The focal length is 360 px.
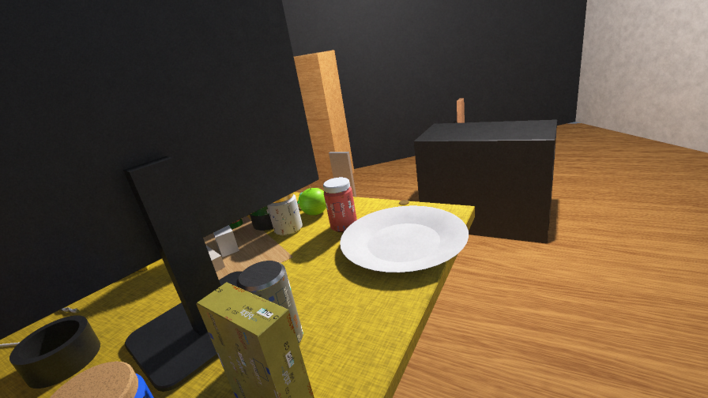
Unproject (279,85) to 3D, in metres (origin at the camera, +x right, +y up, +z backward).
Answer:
(-0.127, 0.193, -0.613)

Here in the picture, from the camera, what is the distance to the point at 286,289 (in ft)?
1.59

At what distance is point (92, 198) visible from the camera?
1.454 ft

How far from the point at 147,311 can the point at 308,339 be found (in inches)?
13.00

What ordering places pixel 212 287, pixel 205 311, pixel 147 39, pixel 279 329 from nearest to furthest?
pixel 279 329
pixel 205 311
pixel 147 39
pixel 212 287

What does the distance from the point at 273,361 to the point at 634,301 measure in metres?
1.99

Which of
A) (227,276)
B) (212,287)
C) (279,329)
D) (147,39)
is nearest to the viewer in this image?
(279,329)

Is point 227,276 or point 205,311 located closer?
point 205,311

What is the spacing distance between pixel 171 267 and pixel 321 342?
0.775 feet

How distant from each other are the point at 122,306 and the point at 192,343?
0.24 m

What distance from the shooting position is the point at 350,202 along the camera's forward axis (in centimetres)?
78.2

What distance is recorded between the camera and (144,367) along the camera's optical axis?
0.51m

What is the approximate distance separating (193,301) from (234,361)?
0.675 feet

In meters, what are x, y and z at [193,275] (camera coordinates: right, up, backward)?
(-0.236, -0.113, -0.528)

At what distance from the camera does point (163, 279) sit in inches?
29.07

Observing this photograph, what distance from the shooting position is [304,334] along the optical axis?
21.14 inches

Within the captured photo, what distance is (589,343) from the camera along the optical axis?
1.53 metres

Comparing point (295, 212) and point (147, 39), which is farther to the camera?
point (295, 212)

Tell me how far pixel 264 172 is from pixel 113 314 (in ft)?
1.26

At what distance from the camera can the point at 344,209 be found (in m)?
0.78

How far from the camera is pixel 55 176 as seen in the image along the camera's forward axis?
413mm

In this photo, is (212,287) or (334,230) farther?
(334,230)

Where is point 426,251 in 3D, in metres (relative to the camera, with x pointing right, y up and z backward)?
(0.136, -0.099, -0.678)
